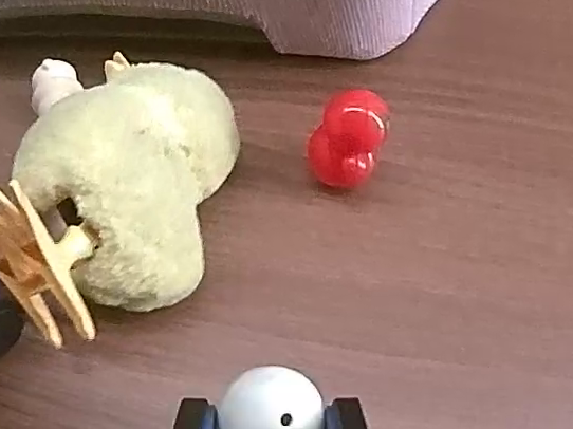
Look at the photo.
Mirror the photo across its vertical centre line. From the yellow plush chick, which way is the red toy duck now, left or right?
left

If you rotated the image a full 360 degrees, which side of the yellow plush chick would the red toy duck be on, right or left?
right

